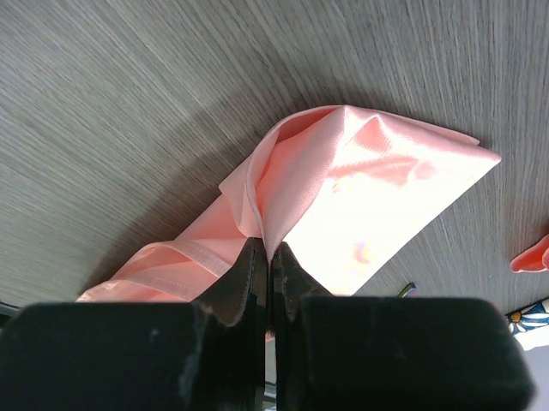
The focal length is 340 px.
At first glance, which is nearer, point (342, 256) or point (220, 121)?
point (220, 121)

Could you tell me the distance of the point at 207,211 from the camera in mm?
220

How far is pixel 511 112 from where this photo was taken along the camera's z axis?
0.680 ft

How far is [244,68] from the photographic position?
0.157 meters

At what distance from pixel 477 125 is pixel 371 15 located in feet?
0.360

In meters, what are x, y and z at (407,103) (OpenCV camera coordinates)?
(0.074, -0.059, 0.188)

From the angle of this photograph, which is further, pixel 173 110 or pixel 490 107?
pixel 490 107

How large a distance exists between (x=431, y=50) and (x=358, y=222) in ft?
0.429

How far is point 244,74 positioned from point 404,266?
10.26 inches

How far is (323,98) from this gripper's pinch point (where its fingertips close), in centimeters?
8.5

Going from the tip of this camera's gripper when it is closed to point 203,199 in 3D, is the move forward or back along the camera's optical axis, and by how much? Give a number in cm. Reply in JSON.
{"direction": "forward", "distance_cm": 6.7}

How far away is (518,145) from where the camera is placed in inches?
9.09

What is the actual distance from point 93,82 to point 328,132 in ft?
0.374

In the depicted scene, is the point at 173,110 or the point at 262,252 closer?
the point at 262,252

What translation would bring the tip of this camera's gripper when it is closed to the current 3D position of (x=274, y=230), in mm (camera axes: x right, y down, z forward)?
(3, -8, -4)

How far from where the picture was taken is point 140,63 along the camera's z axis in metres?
0.147

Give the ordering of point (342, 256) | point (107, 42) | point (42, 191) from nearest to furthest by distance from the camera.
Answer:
point (107, 42) < point (42, 191) < point (342, 256)

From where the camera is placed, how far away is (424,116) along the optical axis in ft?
0.647

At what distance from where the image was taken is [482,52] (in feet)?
0.566

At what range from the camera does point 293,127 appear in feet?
0.587

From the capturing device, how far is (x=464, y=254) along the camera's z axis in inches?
13.50

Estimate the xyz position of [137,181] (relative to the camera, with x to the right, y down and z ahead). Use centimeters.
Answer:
(-8.0, -1.5, 19.6)

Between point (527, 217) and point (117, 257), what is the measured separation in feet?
1.169

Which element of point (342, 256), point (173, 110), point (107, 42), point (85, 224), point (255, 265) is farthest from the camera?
point (342, 256)

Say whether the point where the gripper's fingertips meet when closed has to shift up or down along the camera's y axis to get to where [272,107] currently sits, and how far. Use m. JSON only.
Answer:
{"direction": "up", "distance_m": 0.070}

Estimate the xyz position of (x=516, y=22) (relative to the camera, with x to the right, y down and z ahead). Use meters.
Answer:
(0.118, -0.091, 0.163)

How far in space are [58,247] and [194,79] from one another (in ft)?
0.514
